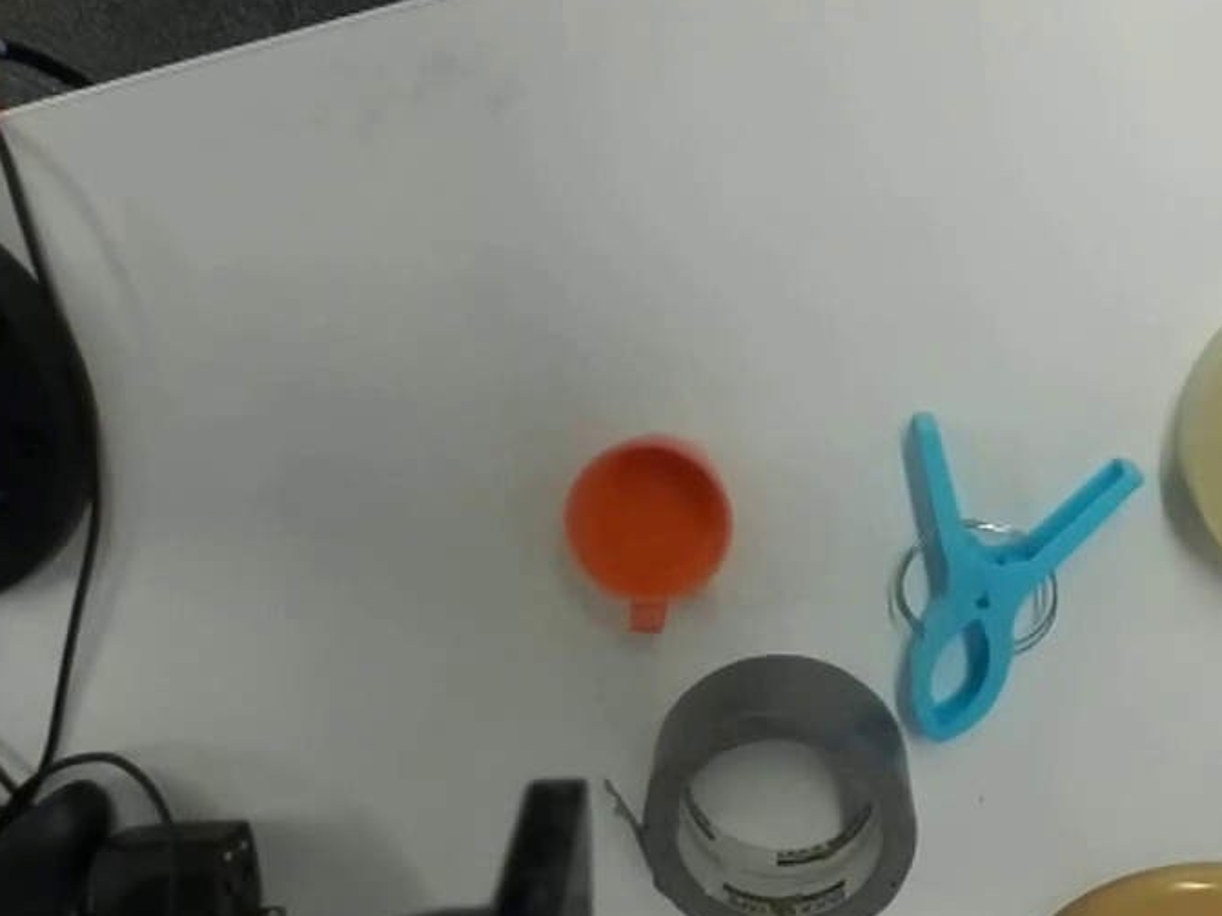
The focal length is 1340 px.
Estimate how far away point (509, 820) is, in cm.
55.7
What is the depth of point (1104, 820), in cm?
54.0
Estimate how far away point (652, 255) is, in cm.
46.1
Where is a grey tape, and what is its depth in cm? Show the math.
Pixel: (773, 896)
Edges: (654, 765), (914, 837)
Size in the image = sqrt((914 - 654)^2 + (837 - 765)^2) = 270 px
Physical size: about 9.9 cm
Depth = focal length * physical size / size in the image = 1340 * 9.9 / 270 = 49.1 cm
